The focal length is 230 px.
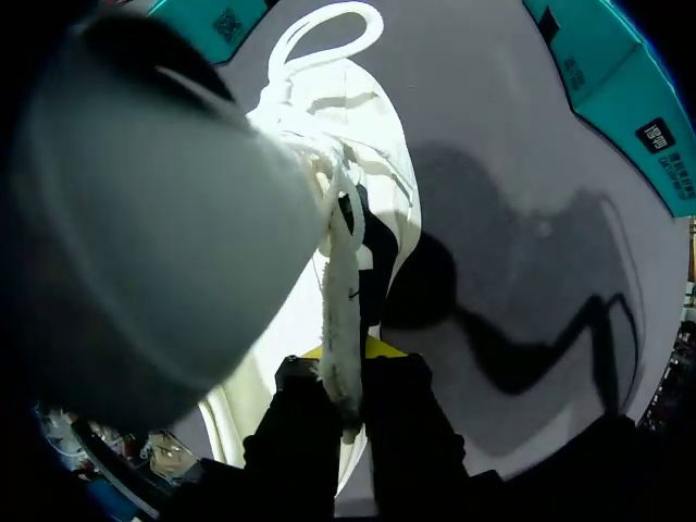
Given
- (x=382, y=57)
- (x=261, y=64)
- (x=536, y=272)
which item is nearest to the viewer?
(x=536, y=272)

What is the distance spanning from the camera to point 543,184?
0.131 meters

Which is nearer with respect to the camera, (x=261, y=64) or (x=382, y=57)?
(x=382, y=57)

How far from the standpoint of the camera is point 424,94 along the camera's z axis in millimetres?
148

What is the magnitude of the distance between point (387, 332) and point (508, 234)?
111mm

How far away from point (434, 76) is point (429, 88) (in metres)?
0.017

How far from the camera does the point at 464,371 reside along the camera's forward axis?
0.141m

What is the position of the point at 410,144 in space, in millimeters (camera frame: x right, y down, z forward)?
(41, -77, 151)

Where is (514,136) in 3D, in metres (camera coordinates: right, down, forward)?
(0.130, -0.092, 0.135)

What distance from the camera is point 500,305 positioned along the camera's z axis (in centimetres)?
13.8

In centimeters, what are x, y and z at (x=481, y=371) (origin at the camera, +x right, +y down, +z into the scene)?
(9.8, 9.2, 13.8)

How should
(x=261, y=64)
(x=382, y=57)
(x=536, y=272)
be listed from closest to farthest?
(x=536, y=272) < (x=382, y=57) < (x=261, y=64)

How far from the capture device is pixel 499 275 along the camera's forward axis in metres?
0.139

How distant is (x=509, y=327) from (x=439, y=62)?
0.230 meters

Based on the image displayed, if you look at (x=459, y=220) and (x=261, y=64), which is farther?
(x=261, y=64)

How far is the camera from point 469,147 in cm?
14.3

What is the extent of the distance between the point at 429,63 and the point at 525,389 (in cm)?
29.9

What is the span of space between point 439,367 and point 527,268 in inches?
3.85

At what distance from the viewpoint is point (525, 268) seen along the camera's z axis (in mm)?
135

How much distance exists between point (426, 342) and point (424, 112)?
6.69 inches

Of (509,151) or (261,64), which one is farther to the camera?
(261,64)

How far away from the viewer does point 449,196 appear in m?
0.146

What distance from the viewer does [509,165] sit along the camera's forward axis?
137mm
